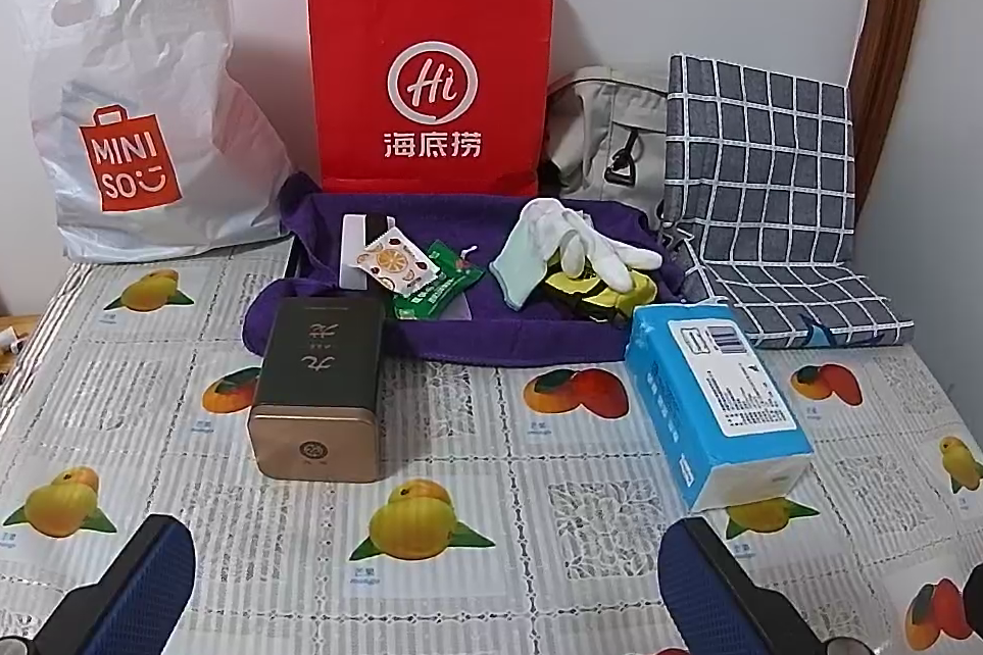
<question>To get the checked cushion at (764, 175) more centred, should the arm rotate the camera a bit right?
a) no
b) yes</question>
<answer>b</answer>
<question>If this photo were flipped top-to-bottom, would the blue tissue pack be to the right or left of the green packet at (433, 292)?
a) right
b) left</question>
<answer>a</answer>
